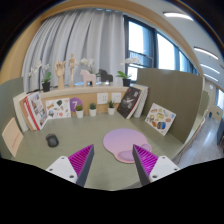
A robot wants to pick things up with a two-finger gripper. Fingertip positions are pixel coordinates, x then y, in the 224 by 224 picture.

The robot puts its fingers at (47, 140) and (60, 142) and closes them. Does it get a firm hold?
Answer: No

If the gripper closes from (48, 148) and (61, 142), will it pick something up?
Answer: No

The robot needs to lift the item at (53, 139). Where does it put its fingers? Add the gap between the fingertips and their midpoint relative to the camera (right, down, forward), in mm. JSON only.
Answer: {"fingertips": [[45, 142], [59, 139]], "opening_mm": 90, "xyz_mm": [-314, 155, 359]}

